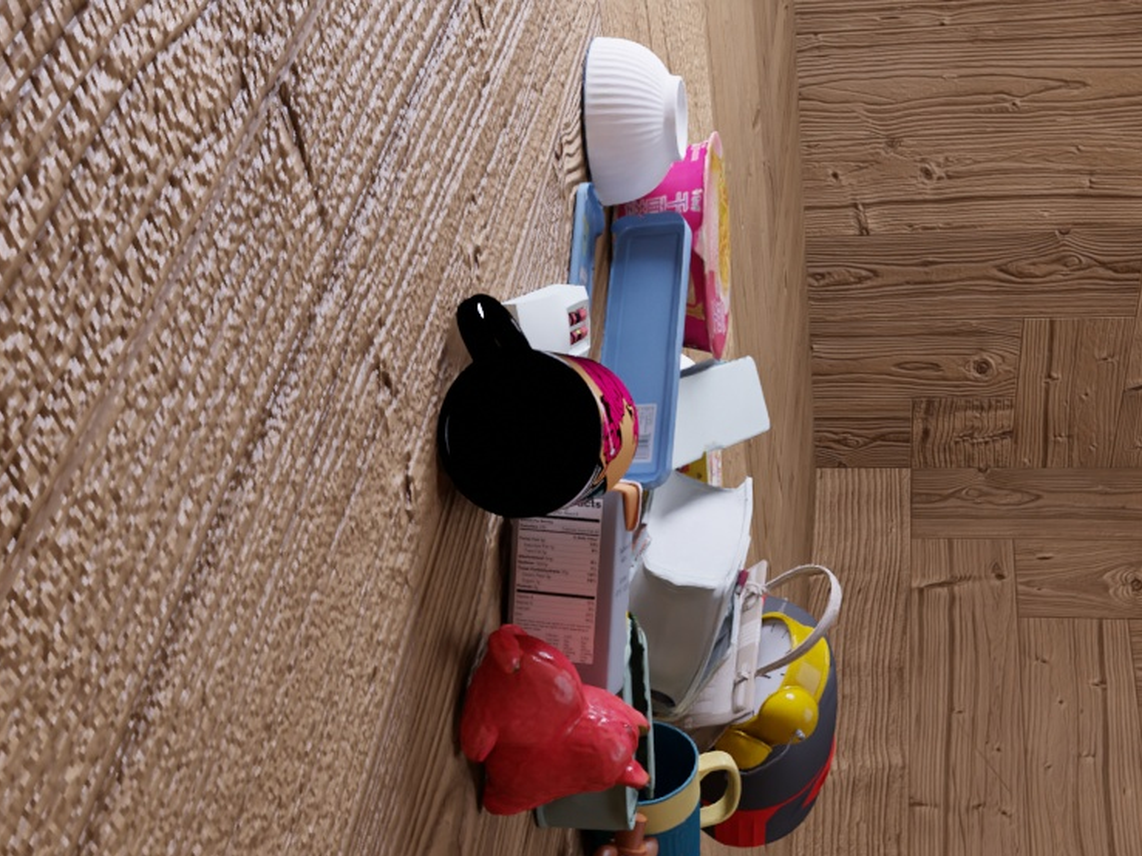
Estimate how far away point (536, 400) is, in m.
0.683
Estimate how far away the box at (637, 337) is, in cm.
96.7
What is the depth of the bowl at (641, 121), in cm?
103.0
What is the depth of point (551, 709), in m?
0.700
